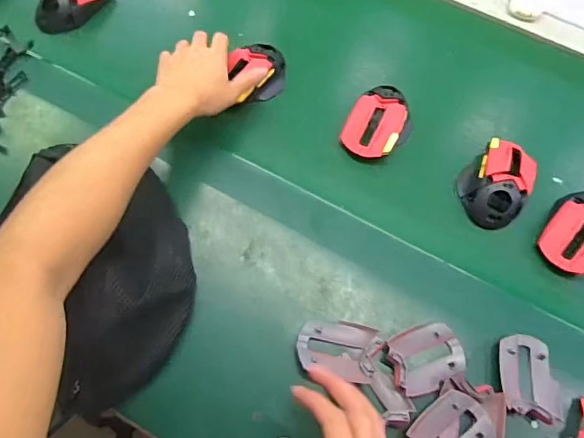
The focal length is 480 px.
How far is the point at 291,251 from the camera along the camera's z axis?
1.733ft

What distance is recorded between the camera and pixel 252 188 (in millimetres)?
544

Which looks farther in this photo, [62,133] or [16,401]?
[62,133]

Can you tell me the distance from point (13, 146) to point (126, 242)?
0.22 meters

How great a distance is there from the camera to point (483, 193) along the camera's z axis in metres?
0.57

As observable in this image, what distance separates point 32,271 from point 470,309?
45.4 cm

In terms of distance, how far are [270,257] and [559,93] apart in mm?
474

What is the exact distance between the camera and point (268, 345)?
0.48 meters

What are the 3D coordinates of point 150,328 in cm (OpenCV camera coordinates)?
(-13.4, 10.3, 44.7)

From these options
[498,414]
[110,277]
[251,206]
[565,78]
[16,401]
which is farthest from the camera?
[565,78]

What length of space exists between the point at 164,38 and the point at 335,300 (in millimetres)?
446

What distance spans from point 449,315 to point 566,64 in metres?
0.40

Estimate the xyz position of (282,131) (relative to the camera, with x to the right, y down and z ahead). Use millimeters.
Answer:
(-12, -106, 590)

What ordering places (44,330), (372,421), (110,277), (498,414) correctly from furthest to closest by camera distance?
(498,414)
(110,277)
(372,421)
(44,330)

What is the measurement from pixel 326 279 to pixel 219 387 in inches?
6.08

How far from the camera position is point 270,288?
1.669ft

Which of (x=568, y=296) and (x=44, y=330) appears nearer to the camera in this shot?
(x=44, y=330)

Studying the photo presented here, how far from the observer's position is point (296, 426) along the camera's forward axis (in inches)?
17.76

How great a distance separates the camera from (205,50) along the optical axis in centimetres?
53.6

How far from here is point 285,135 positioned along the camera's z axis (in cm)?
58.8

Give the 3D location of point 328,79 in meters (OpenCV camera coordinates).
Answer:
(0.049, -0.188, 0.660)

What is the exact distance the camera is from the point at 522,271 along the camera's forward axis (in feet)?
1.91
